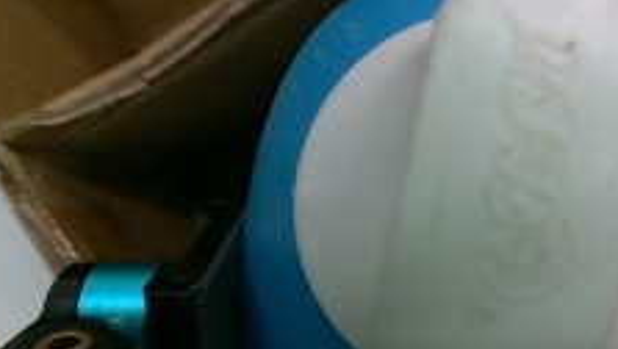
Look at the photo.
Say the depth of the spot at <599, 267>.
5.7cm
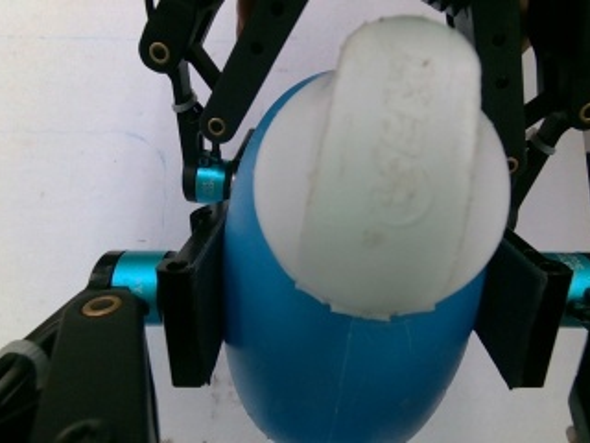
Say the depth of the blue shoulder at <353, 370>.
7.7cm
